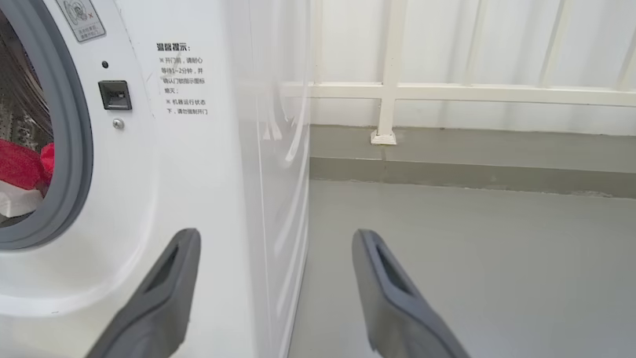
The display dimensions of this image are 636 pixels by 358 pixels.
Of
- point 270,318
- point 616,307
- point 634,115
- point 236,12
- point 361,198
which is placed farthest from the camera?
point 634,115

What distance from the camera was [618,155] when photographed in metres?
1.06

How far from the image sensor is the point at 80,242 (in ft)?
1.09

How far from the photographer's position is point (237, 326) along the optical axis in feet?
1.09

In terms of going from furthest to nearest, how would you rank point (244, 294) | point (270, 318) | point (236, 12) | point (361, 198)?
point (361, 198) → point (270, 318) → point (244, 294) → point (236, 12)

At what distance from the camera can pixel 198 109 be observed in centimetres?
23.7

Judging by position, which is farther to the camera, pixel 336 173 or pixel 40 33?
pixel 336 173

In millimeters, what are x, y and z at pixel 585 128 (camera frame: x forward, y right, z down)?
(1175, 746, -143)

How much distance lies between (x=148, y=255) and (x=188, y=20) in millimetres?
189

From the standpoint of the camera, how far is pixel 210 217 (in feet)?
0.91

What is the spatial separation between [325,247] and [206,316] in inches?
19.25

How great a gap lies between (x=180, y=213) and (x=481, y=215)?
802 millimetres

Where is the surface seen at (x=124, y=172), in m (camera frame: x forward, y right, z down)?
(0.288, -0.155, -0.005)

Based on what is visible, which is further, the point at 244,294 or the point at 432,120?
the point at 432,120

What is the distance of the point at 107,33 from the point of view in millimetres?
234

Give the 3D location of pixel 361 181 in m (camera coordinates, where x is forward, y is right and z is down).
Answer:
(1.049, 0.111, 0.007)

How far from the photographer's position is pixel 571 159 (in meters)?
1.04

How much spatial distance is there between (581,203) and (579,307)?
36.3 cm

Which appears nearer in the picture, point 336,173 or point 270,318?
point 270,318

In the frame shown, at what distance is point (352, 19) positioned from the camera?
0.99m

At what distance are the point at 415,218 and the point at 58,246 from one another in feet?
2.43

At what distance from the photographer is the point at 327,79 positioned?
1.07 m

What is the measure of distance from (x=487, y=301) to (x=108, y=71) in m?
0.69
